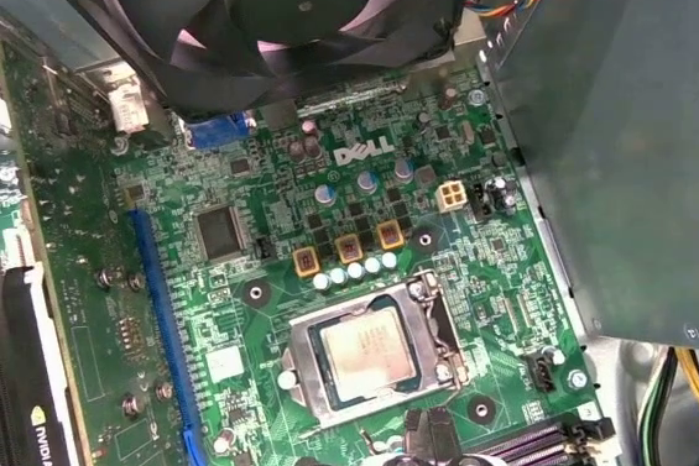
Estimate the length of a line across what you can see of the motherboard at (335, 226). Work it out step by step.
Actual size ≈ 17.9 cm
Opposite edges: (48, 291), (520, 185)
Size in pixels = sqrt((520 - 48)^2 + (291 - 185)^2) = 484 px
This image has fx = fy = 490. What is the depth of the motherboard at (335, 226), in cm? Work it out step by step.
Depth = focal length * actual size / size in pixels = 490 * 17.9 / 484 = 18.1 cm
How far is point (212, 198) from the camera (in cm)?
21.0
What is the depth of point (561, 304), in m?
0.214
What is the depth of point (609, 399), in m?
0.218
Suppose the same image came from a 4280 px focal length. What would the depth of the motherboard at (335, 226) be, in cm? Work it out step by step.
Depth = focal length * actual size / size in pixels = 4280 * 17.9 / 484 = 158.3 cm
